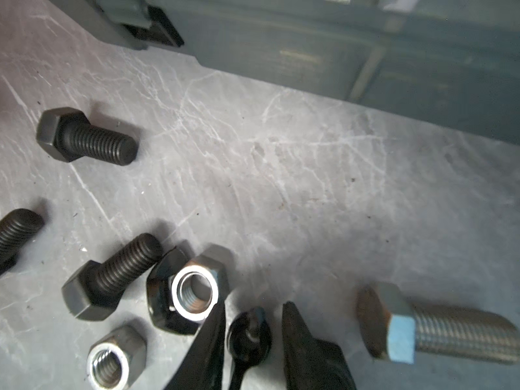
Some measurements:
**Suppose the image were accidentally flipped horizontally. Would the silver nut at (193, 292) then show up to the right or left of the silver bolt at (438, 330)?**
right

**Which way, right or left, should the robot turn its wrist to bring the silver bolt at (438, 330) to the middle of the picture?**
right

**Which border of the frame, right or left, lies furthest from the case at (387, 51)?**
left

